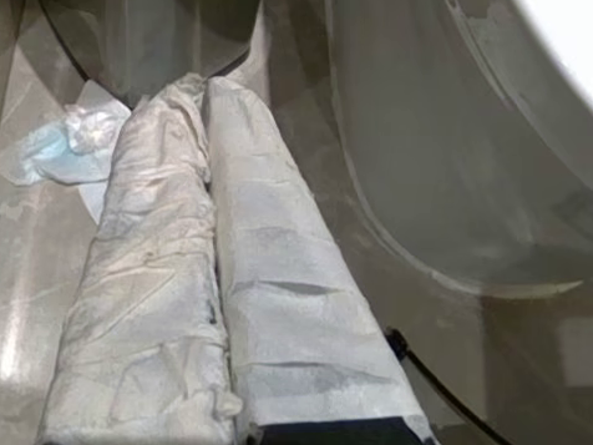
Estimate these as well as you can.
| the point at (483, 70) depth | 43.5 centimeters. |
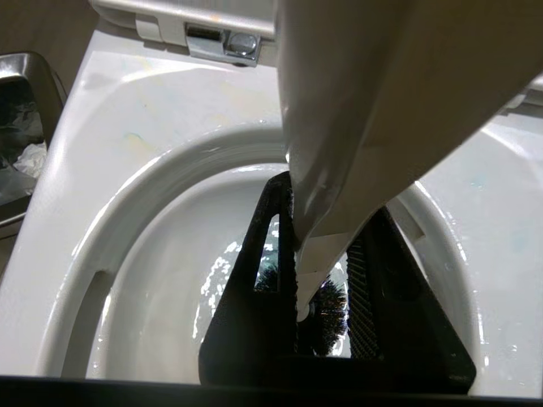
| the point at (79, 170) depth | 28.0 centimeters. |
